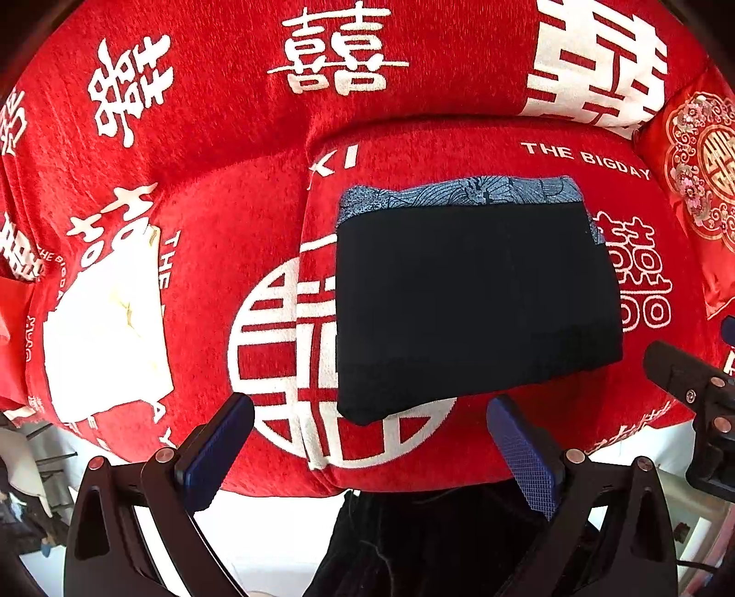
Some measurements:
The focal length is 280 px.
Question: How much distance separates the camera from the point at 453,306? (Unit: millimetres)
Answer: I'd estimate 213 mm.

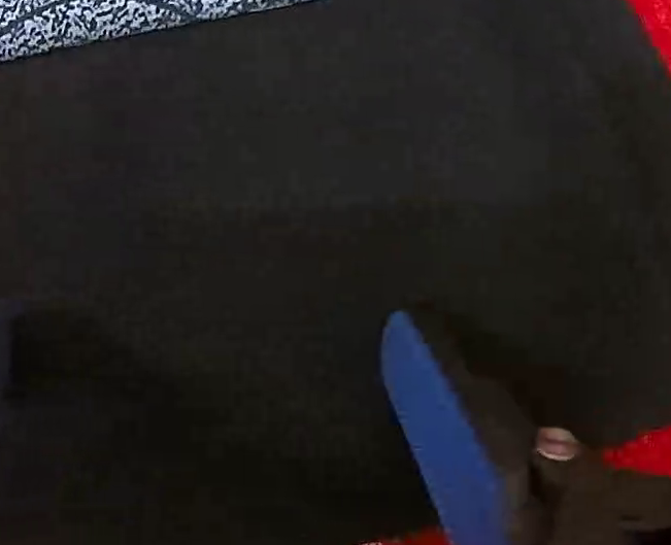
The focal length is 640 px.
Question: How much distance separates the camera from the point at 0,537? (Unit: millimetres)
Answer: I'd estimate 116 mm.

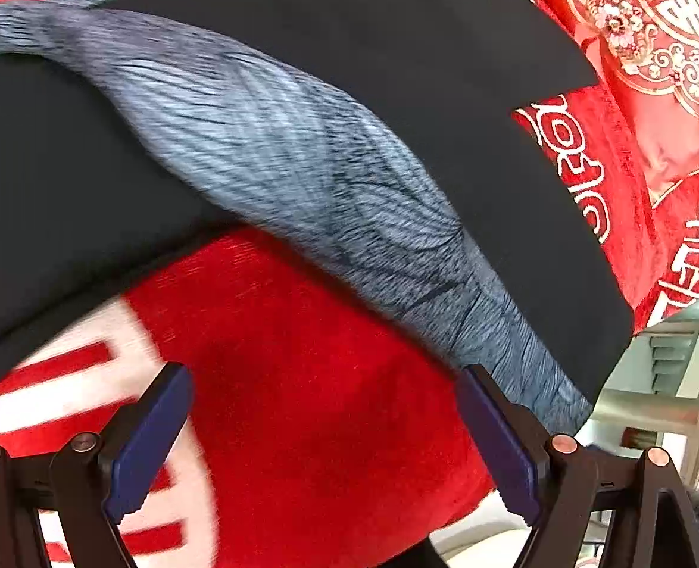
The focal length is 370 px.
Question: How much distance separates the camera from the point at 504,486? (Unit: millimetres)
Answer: I'd estimate 78 mm.

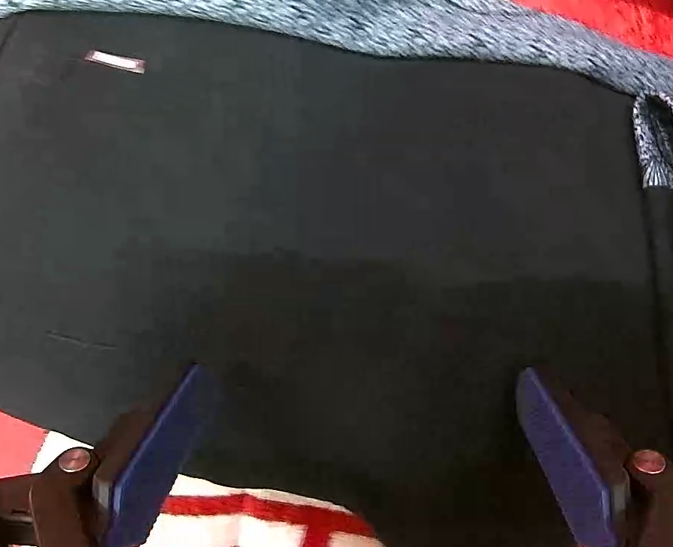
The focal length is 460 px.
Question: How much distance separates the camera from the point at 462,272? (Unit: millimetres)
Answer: I'd estimate 130 mm.

